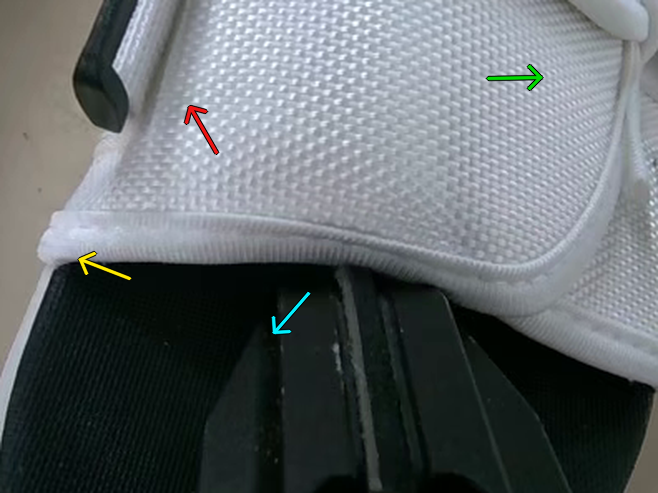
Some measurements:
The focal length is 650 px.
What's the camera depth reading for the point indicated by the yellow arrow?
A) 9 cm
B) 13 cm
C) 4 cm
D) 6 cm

A) 9 cm

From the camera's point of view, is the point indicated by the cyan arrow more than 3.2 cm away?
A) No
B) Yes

B) Yes

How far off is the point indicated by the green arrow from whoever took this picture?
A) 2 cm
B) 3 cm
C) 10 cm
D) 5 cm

C) 10 cm

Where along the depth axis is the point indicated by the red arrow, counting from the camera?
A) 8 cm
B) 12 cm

A) 8 cm

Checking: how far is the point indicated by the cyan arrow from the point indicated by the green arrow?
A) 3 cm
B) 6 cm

B) 6 cm

